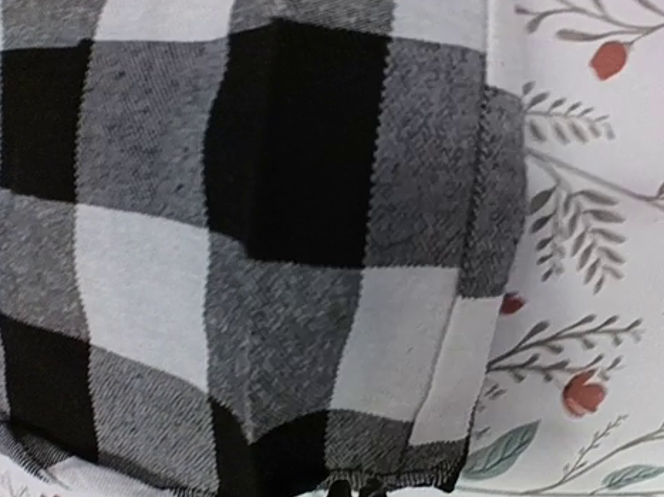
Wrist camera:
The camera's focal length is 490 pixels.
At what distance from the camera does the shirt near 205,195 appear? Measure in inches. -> 4.2 in
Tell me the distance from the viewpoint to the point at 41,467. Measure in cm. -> 13.6 cm
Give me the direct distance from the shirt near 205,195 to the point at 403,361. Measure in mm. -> 58 mm
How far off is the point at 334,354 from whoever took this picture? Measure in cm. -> 10.7 cm
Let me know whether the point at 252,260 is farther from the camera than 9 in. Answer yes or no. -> no
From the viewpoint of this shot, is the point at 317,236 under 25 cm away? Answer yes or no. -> yes
